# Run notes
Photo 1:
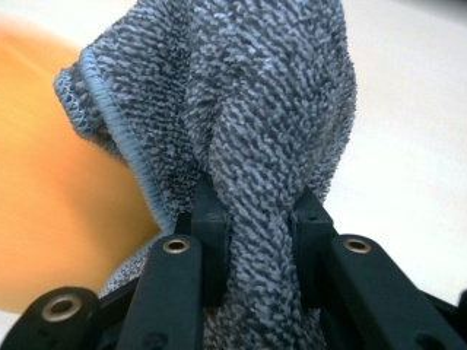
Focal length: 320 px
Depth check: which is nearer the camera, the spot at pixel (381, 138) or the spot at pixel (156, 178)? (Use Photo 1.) the spot at pixel (156, 178)
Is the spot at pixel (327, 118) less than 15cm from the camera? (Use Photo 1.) yes
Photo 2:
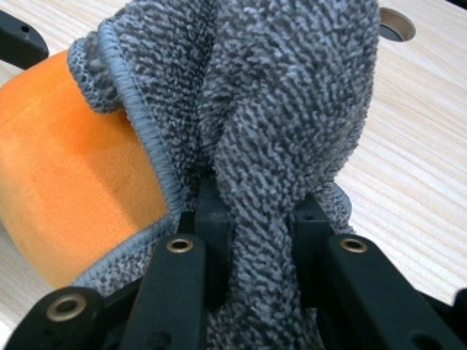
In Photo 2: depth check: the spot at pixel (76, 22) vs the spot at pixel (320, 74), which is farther the spot at pixel (76, 22)
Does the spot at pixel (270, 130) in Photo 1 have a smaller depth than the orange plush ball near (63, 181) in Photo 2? yes
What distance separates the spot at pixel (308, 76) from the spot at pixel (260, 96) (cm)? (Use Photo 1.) 1.2cm
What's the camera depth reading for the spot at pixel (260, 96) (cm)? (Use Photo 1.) 7.4cm
